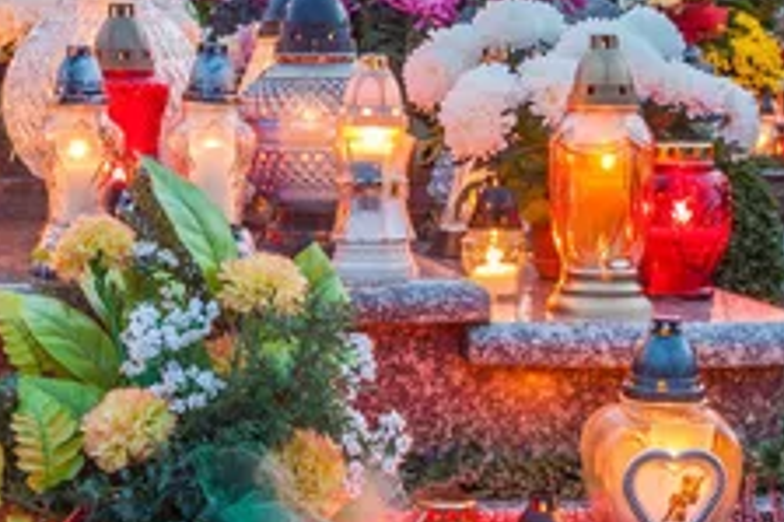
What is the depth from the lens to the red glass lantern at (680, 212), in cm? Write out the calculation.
Edges: (688, 141), (685, 300)
Real size parallel to the image plane ≈ 36.8 cm
Size in the image = √((688 − 685)² + (300 − 141)²) = 159 px
Focal length ≈ 1870 px
Distance = focal length × real size ÷ size in the image = 1870 × 36.8 ÷ 159 = 432.8 cm
